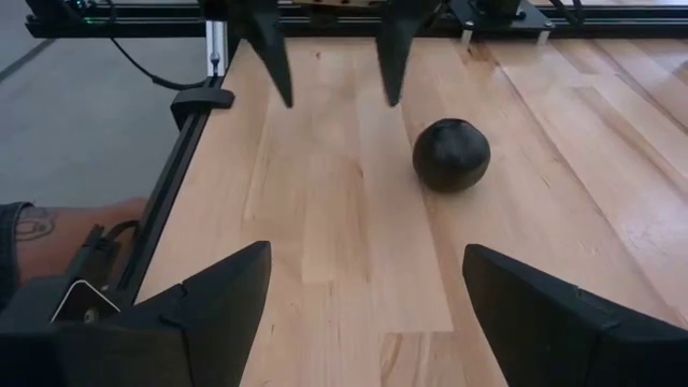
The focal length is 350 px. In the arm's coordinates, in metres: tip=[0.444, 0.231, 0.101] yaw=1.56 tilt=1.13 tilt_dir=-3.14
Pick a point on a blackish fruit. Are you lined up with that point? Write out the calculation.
Blackish fruit: at (453, 145)
Where the gripper would land if lowered vertically: (363, 373)
Offset right in the image ≈ 0.068 m
Offset up in the image ≈ 0.142 m
Image right, in the arm's axes = (cos(yaw), sin(yaw)) = (cos(1.56), sin(1.56)) = (0.011, 1.000)
Image up, in the arm's axes = (-sin(yaw), cos(yaw)) = (-1.000, 0.011)
Move = offset right × image right + offset up × image up = 0.068 × (0.011, 1.000) + 0.142 × (-1.000, 0.011) = (-0.141, 0.070) m
Target = tip + move = (0.444, 0.231) + (-0.141, 0.070) = (0.303, 0.301) m
Distance to move = √((-0.141)² + 0.070²) = 0.157 m
Lined up (within 0.02 m)? 0.157 ≥ 0.02, so no
